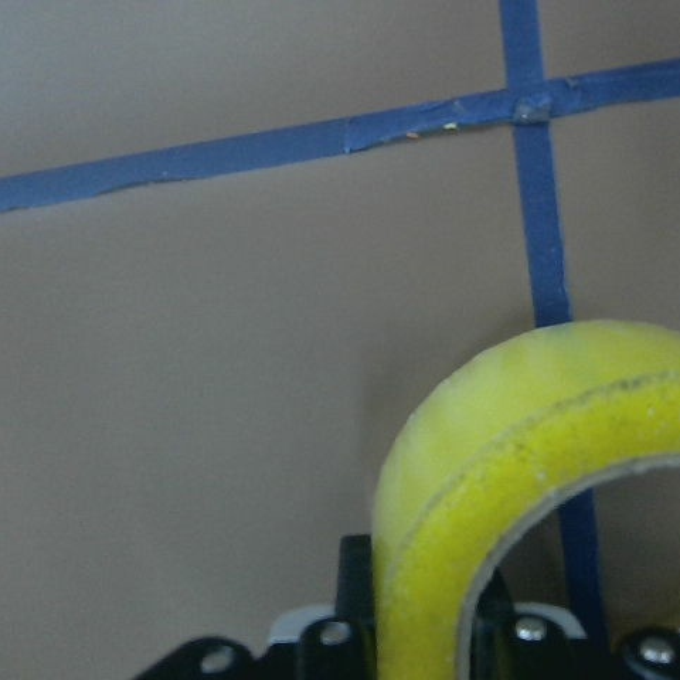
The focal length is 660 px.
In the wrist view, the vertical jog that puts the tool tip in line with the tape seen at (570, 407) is 50mm up.
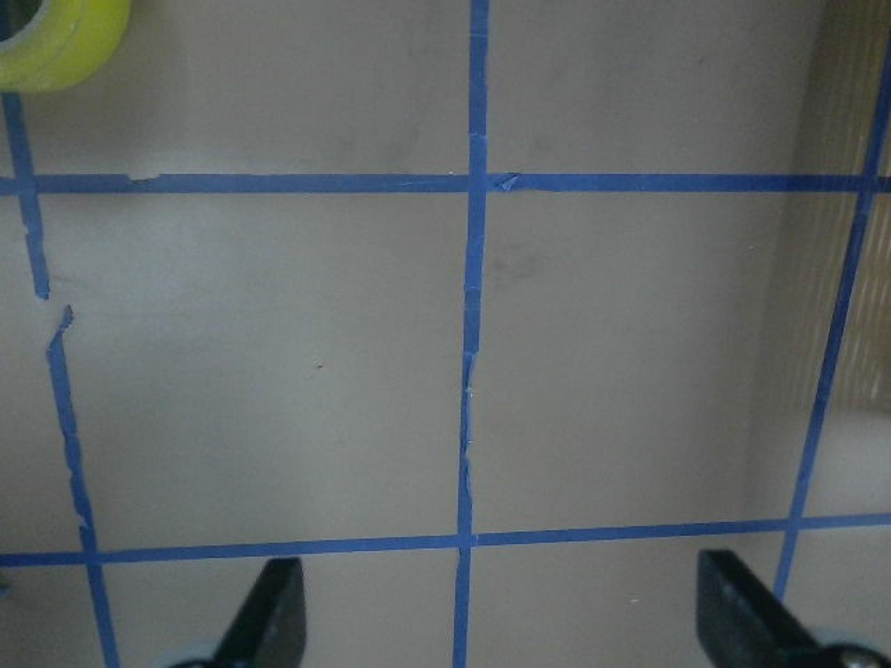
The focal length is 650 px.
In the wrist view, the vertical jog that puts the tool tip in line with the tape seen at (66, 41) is 176mm up.
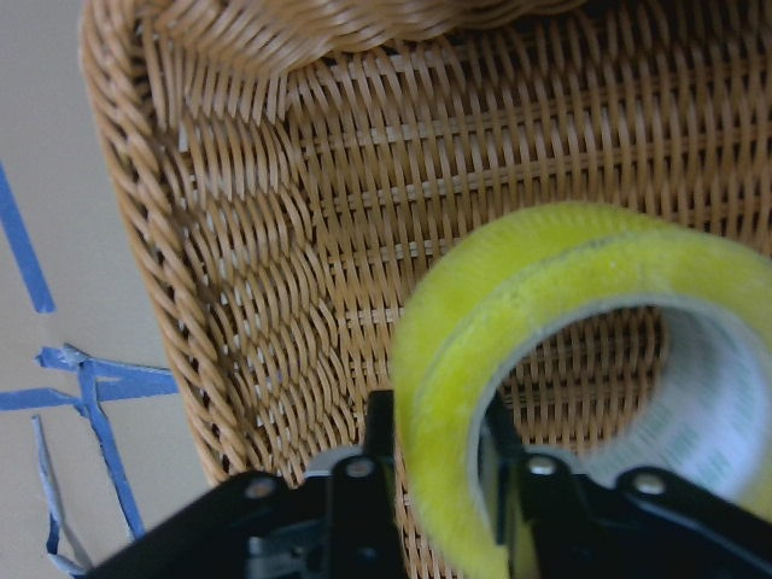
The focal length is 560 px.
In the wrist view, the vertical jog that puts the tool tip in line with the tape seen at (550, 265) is 47mm up.
